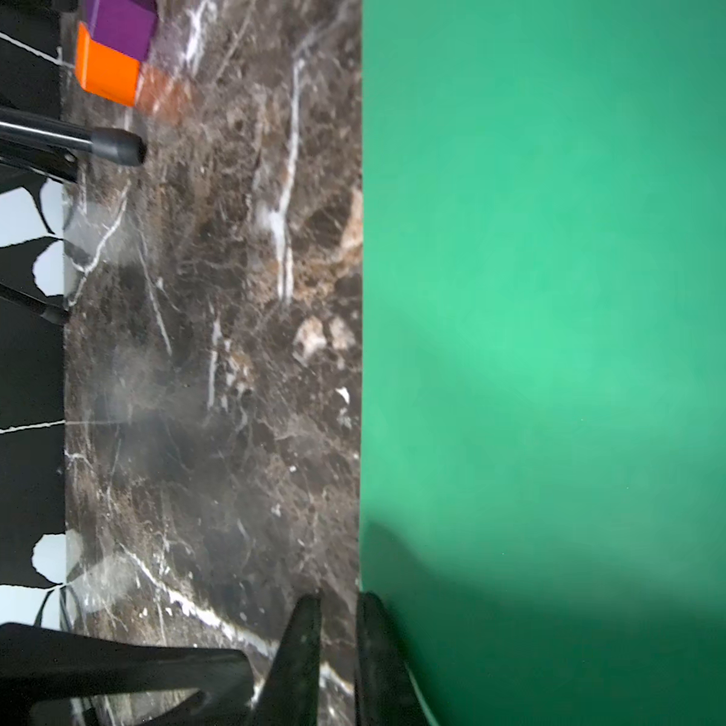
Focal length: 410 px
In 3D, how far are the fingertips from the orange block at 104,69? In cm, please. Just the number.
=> 29.1
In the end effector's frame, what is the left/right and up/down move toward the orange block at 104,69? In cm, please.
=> 13.6 left / 13.0 up
